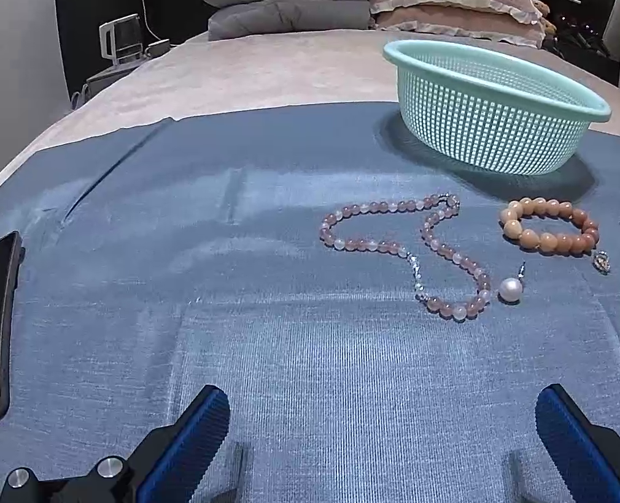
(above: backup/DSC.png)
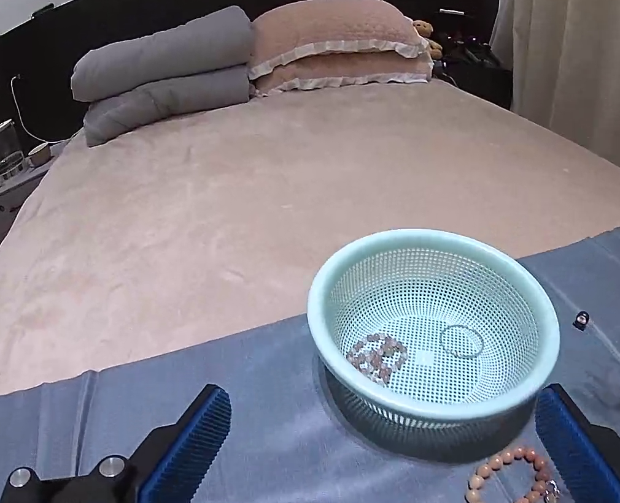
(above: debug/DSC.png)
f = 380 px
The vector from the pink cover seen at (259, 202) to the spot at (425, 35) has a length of 1434mm.
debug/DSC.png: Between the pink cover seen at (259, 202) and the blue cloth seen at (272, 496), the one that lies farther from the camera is the pink cover.
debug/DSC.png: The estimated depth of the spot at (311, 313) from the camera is 283mm.
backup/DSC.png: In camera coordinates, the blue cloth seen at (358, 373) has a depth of 149mm.
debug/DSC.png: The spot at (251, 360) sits 350mm from the camera.
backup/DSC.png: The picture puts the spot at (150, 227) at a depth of 246mm.
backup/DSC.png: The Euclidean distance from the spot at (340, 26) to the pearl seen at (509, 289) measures 1296mm.
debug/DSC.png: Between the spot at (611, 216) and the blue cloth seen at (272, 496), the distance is 660mm.
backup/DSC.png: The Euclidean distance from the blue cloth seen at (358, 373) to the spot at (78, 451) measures 132mm.
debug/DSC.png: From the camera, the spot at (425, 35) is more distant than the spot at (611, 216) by 1007mm.
